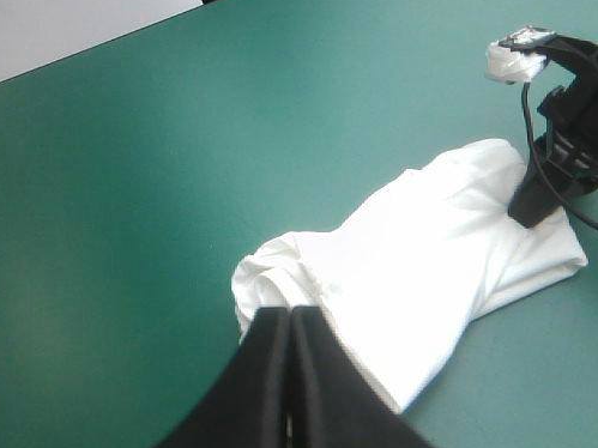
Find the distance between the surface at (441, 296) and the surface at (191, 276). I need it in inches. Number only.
8.4
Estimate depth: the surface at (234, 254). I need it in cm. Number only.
52.7
